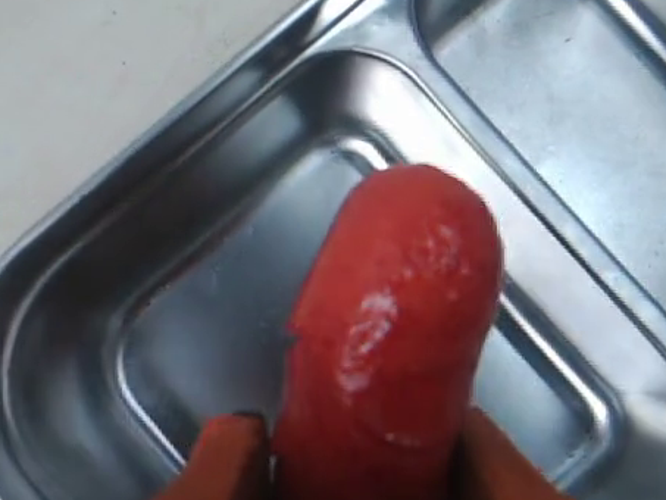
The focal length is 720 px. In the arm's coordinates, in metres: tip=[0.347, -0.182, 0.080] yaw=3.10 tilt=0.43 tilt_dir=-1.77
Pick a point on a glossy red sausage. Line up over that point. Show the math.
Glossy red sausage: pixel (387, 380)
Going straight down, the gripper lands at: (357, 467)
Gap right in the image ~ 0.001 m
Gap up in the image ~ 0.017 m
Image right, in the arm's axes = (cos(yaw), sin(yaw)) = (cos(3.10), sin(3.10)) = (-0.999, 0.042)
Image up, in the arm's axes = (-sin(yaw), cos(yaw)) = (-0.042, -0.999)
Move = gap right * image right + gap up * image up = 0.001 * (-0.999, 0.042) + 0.017 * (-0.042, -0.999) = (-0.002, -0.017) m
Target = tip + move = (0.347, -0.182) + (-0.002, -0.017) = (0.345, -0.199) m
Distance to move = sqrt((-0.002)**2 + (-0.017)**2) = 0.017 m
Lined up before moving (within 0.02 m)? 0.017 < 0.02, so yes
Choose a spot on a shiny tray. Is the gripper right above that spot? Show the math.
Shiny tray: pixel (40, 396)
Going straight down, the gripper lands at: (357, 467)
Gap right in the image ~ -0.067 m
Gap up in the image ~ 0.007 m
Image right, in the arm's axes = (cos(yaw), sin(yaw)) = (cos(3.10), sin(3.10)) = (-0.999, 0.042)
Image up, in the arm's axes = (-sin(yaw), cos(yaw)) = (-0.042, -0.999)
Move = gap right * image right + gap up * image up = -0.067 * (-0.999, 0.042) + 0.007 * (-0.042, -0.999) = (0.067, -0.010) m
Target = tip + move = (0.347, -0.182) + (0.067, -0.010) = (0.414, -0.192) m
Distance to move = sqrt(0.067**2 + (-0.010)**2) = 0.068 m
Lined up (within 0.02 m)? 0.068 >= 0.02, so no
